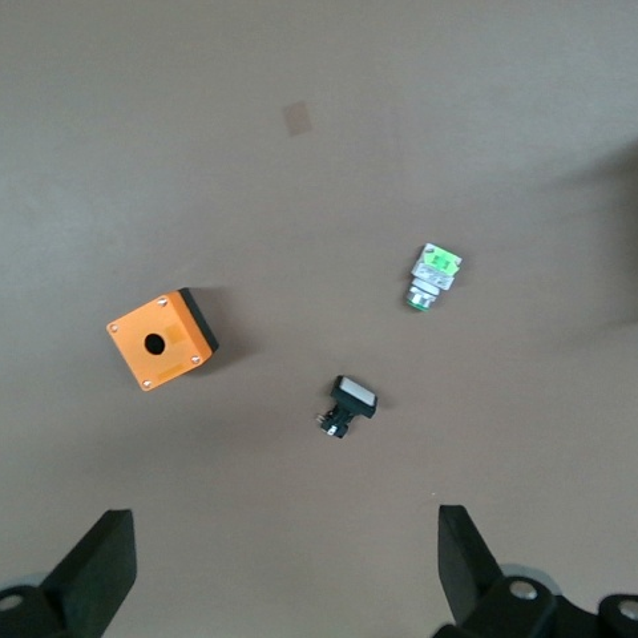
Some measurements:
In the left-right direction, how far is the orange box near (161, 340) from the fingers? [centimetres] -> 15.1 cm left
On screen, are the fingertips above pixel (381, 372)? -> no
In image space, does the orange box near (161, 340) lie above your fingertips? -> yes
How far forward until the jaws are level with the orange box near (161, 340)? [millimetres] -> 353 mm
